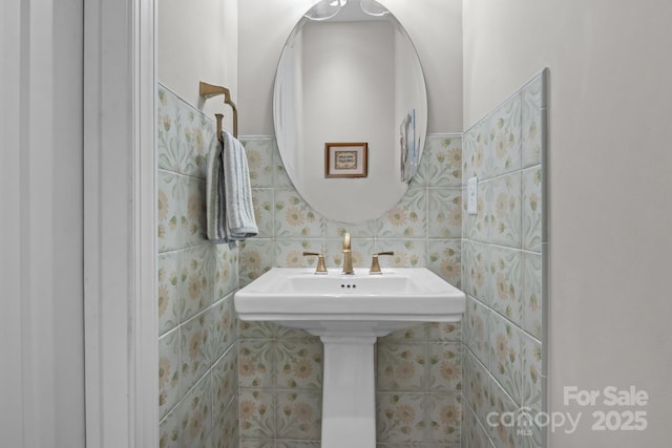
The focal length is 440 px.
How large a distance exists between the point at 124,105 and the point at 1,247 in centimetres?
38

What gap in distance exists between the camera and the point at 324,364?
1.41m

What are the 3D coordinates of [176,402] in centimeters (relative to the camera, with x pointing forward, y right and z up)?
(117, -42, -48)

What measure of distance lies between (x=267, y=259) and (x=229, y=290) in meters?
0.19

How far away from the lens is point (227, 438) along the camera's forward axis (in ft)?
5.22

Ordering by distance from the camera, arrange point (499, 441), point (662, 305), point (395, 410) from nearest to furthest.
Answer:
point (662, 305) → point (499, 441) → point (395, 410)

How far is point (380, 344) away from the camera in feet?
5.65

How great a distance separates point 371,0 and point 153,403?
158 centimetres

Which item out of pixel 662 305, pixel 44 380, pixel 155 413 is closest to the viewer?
pixel 662 305

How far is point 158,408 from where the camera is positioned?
41.5 inches

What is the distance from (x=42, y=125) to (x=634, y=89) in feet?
3.44

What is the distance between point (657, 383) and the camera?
624 mm

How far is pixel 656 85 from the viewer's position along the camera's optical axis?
0.62 meters

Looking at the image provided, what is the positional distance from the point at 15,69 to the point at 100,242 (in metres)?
0.37

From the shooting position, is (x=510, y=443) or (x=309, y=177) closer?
(x=510, y=443)

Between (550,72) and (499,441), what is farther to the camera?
(499,441)

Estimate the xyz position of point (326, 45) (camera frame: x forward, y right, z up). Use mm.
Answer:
(1743, -39, 706)

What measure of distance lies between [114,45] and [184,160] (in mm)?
348

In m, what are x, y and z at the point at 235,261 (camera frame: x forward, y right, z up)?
(1.72, -0.39, -0.15)

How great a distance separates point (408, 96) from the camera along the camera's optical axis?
1.73m

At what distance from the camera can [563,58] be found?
0.90 metres

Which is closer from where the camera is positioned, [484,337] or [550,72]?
[550,72]

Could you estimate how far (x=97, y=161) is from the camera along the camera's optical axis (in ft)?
3.17
